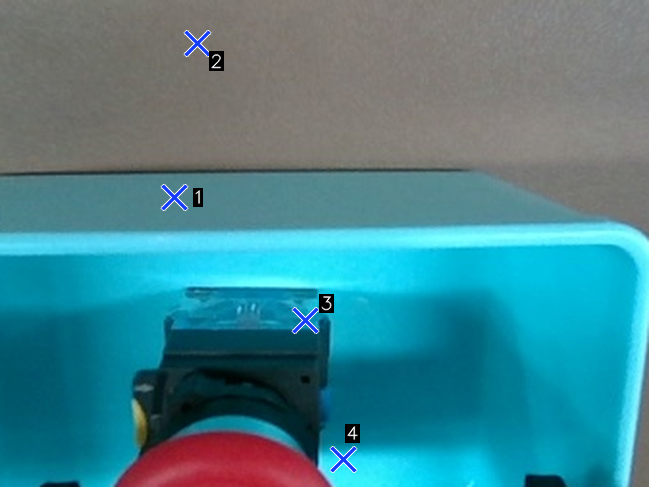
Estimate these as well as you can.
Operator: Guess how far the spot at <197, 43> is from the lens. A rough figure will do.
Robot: 0.17 m
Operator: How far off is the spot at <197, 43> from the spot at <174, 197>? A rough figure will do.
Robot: 0.04 m
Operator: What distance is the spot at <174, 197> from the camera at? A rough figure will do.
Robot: 0.15 m
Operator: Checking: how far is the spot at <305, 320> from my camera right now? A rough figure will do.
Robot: 0.16 m
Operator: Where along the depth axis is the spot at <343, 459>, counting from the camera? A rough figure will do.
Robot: 0.21 m
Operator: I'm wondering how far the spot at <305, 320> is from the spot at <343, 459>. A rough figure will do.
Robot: 0.06 m
